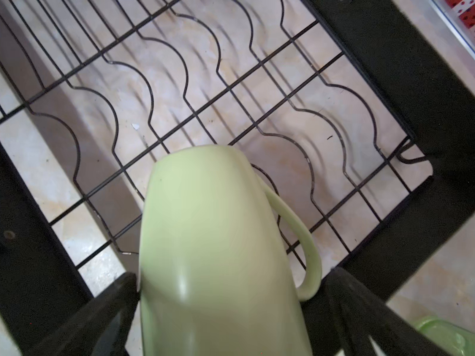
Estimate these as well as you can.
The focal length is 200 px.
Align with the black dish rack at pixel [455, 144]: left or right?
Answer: Right
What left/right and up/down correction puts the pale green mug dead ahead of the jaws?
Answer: 1.3 cm left, 3.7 cm up
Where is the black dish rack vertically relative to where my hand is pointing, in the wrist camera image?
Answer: 3.9 cm up
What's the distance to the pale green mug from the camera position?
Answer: About 8.8 cm
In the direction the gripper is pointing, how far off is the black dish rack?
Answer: About 8.6 cm
